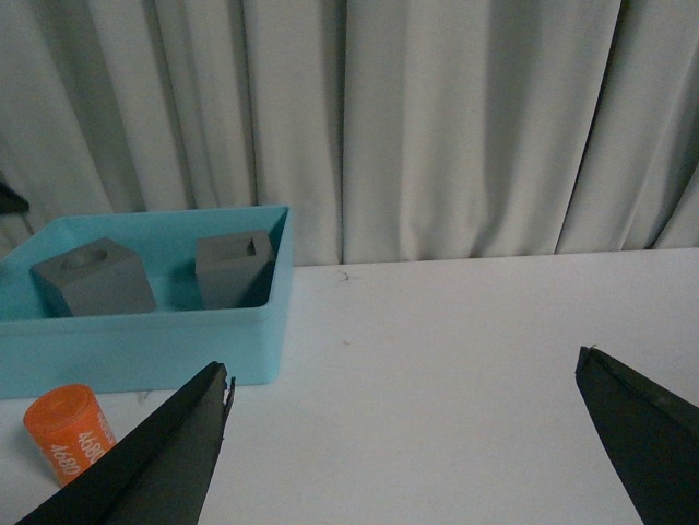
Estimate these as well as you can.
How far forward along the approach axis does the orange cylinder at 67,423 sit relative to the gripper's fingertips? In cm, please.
roughly 14.0cm
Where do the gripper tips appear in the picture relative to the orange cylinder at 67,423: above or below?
above
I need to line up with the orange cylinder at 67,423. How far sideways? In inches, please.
8.5in left
